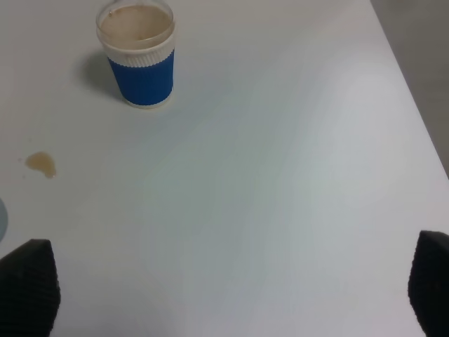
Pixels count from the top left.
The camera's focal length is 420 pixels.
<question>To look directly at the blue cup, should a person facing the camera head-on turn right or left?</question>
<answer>right</answer>
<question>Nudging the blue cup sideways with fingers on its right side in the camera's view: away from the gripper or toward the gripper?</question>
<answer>away from the gripper</answer>
